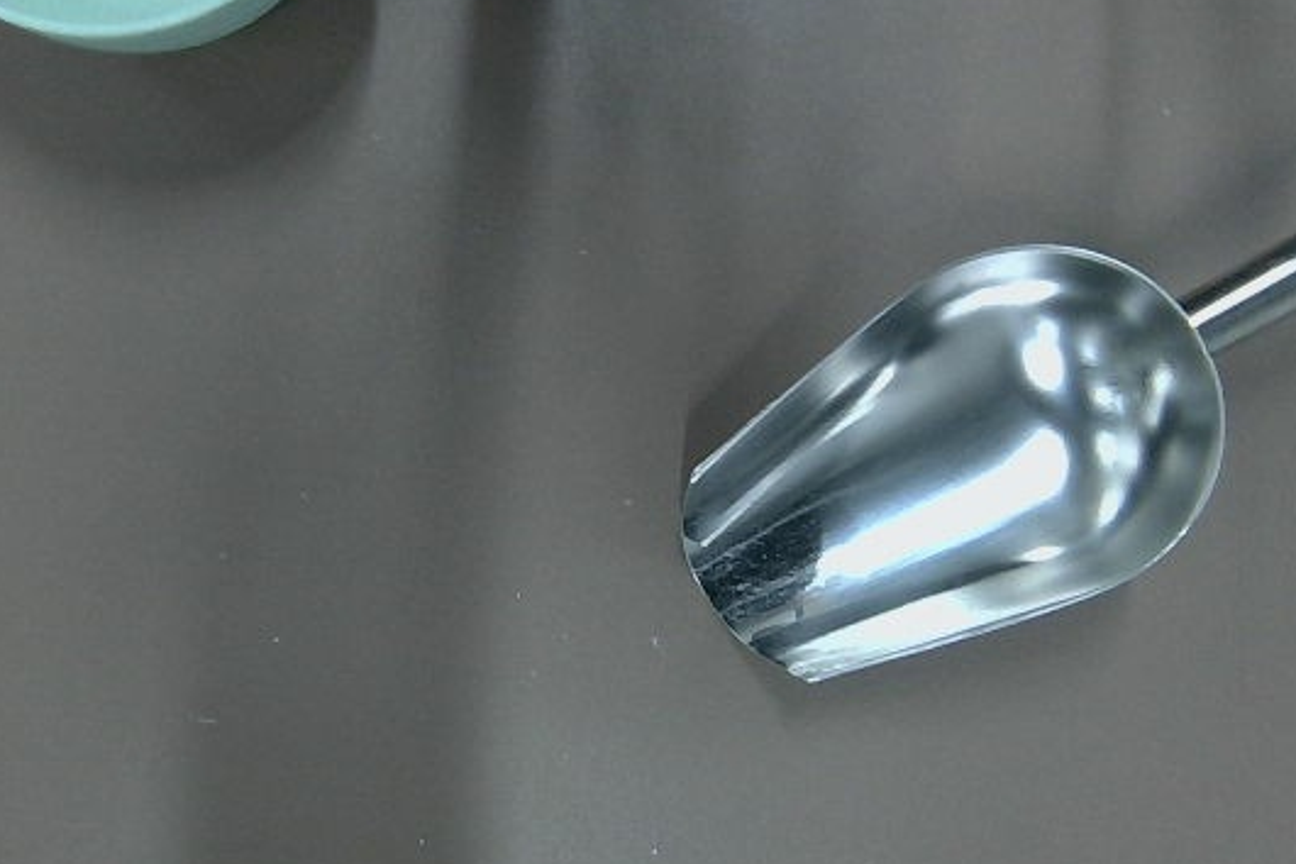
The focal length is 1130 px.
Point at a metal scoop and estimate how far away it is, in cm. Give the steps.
Location: (1001, 450)
Opposite edges: (976, 256), (1089, 594)
Size in pixels = √((1089 − 976)² + (594 − 256)²) = 356 px
Actual size ≈ 9.7 cm
Depth = focal length × actual size / size in pixels = 1130 × 9.7 / 356 = 30.8 cm
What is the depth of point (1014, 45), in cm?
34.4
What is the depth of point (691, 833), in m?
0.338
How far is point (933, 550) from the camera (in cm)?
32.1
